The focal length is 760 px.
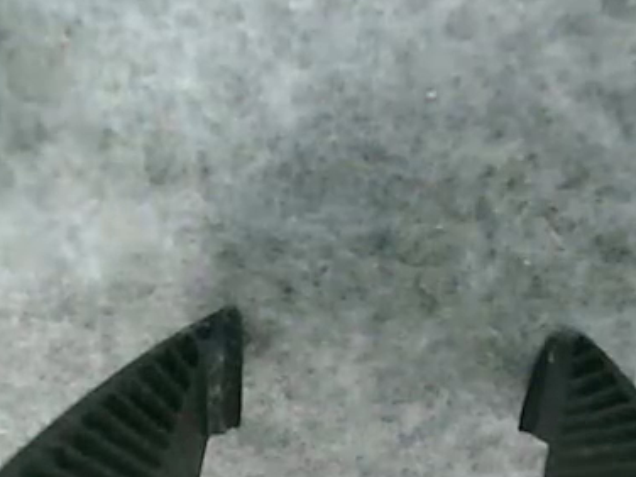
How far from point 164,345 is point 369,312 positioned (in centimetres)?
3.2

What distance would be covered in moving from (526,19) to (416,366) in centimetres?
5.6

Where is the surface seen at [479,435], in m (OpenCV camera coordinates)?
(0.027, 0.033, 0.129)

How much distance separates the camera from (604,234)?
11.5 cm

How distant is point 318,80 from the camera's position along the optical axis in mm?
105

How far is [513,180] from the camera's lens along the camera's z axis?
11.2cm

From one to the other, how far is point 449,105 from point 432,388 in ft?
0.153

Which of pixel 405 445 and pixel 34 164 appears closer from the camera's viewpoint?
pixel 34 164

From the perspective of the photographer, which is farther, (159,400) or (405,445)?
(405,445)

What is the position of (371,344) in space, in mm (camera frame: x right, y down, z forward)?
(8, 17, 122)

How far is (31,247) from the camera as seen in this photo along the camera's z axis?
11.3cm

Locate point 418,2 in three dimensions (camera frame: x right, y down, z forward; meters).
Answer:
(0.013, -0.032, 0.101)

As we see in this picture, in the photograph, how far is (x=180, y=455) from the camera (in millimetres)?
99

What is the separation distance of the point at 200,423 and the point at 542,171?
0.200ft

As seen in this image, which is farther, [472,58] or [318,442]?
[318,442]

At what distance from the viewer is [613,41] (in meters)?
0.104

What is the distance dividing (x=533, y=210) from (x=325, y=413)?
1.84 inches

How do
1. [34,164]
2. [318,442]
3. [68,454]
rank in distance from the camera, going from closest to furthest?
1. [68,454]
2. [34,164]
3. [318,442]

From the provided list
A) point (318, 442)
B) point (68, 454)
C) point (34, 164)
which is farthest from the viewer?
point (318, 442)

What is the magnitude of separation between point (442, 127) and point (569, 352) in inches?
1.55

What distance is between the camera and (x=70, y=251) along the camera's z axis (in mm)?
114

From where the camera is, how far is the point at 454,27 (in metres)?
0.103

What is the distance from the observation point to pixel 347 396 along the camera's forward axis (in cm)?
12.5
